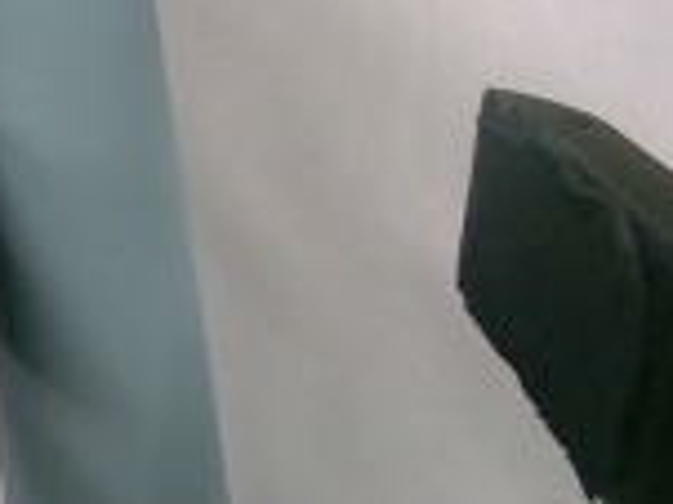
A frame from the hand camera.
In camera coordinates, the handle at pixel (77,274) has a depth of 0.098 metres.
The vector from the spot at pixel (135,95) to the handle at pixel (77,274) has a length of 0.019 metres.
The spot at pixel (376,256) and the spot at pixel (603,211) are 0.114 metres apart.
The spot at pixel (135,95) lies at roughly 0.096 metres from the camera.
In this image, the depth of the spot at pixel (376,256) is roughly 0.200 metres.
Relative to the camera, the spot at pixel (603,439) sits at a depth of 0.089 metres.
The distance from the camera to the spot at pixel (220,269) is 0.194 metres.
Along the camera's viewing axis, the spot at pixel (247,399) is 0.181 metres out.
